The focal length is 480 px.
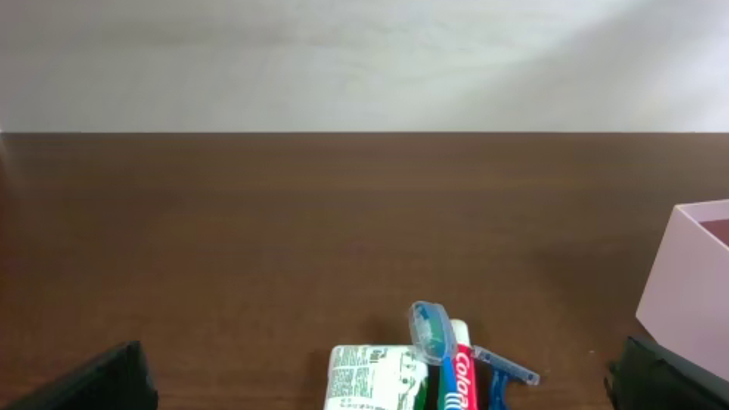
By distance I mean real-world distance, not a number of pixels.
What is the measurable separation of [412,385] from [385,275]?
0.13m

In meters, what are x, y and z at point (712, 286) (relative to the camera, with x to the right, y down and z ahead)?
(0.194, 0.046, 0.257)

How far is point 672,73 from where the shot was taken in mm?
563

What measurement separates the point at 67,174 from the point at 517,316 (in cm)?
50.8

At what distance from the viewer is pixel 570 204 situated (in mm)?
463

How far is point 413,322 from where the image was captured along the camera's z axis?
0.931 ft

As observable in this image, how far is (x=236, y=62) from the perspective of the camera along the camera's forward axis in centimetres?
60.1

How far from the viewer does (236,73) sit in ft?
1.99

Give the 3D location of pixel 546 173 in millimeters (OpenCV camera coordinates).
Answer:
(202, -35, 519)

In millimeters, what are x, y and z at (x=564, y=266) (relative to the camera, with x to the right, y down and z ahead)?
(163, 50, 384)

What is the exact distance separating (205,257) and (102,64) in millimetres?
360

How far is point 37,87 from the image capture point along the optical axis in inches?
25.19

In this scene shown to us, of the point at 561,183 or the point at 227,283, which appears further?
the point at 561,183

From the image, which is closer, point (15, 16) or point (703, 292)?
point (703, 292)

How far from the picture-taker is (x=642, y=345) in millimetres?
85

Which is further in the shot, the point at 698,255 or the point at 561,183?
the point at 561,183

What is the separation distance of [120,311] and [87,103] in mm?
403

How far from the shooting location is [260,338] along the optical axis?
331mm

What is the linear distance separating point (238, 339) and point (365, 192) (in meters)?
0.21

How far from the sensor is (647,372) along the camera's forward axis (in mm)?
82

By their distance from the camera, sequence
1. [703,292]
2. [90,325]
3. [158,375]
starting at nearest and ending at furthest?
[703,292] < [158,375] < [90,325]

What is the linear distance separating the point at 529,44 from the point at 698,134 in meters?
0.26

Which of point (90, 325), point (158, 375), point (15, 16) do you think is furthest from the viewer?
point (15, 16)
